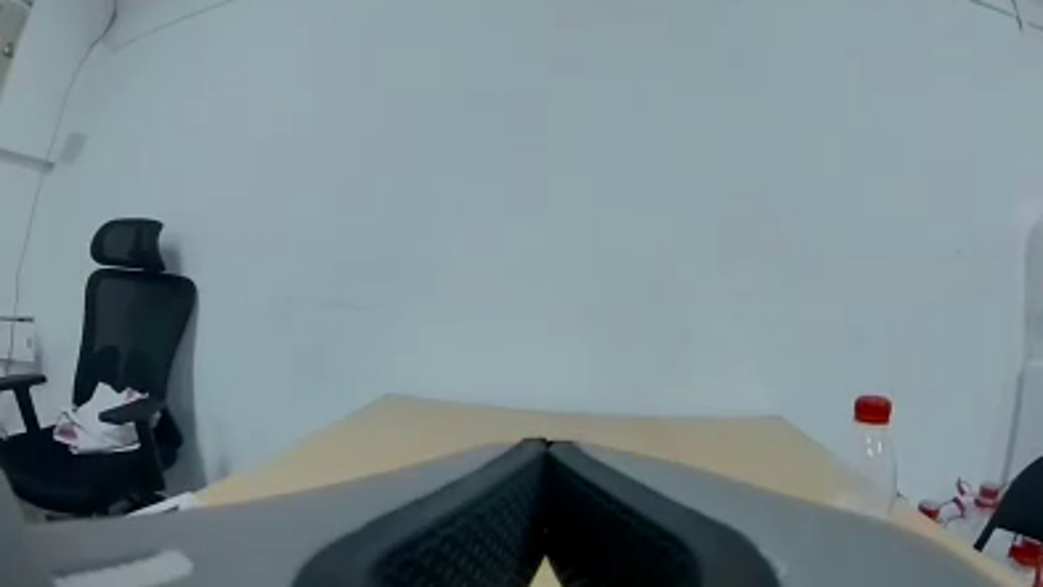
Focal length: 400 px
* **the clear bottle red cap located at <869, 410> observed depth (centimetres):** 27.1
